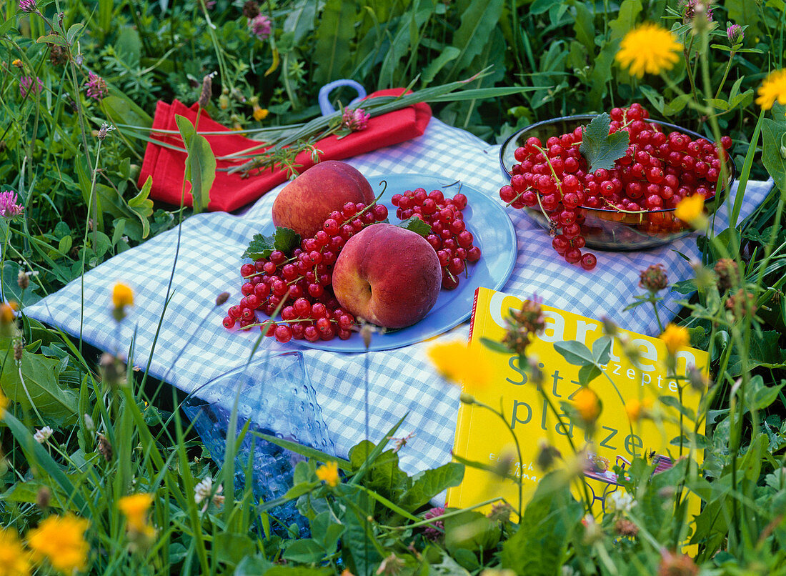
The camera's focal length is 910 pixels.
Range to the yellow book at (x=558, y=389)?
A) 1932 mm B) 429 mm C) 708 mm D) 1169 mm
C
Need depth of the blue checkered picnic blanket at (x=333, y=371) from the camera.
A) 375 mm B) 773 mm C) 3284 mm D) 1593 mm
B
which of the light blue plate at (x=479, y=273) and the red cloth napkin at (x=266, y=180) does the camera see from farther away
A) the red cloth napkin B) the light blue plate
A
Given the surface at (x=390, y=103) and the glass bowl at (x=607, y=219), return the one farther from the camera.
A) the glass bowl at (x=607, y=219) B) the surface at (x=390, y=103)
B
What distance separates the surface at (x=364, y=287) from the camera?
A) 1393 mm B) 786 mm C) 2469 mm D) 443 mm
B
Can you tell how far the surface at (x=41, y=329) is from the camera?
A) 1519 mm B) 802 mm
B
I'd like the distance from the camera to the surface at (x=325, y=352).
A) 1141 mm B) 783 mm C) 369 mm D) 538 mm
B
